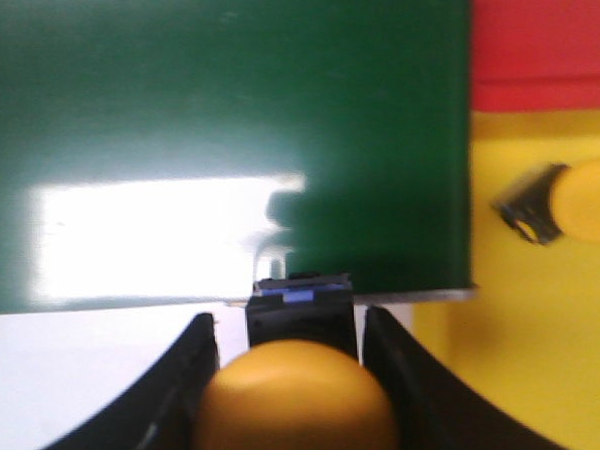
Give the depth of the spot at 268,28 relative to the camera. Measure in meters. Reply in plain English.
=> Somewhere near 0.219 m.
What is the distance between the camera and the spot at 416,300? Measure in meters. Reply in plain English.
=> That's 0.220 m.
Which would the camera see as farther away: the spot at 580,221 or the spot at 272,289? Reply in plain English.
=> It would be the spot at 580,221.
The spot at 534,266 — depth? Measure in meters. Reply in plain English.
=> Approximately 0.286 m.
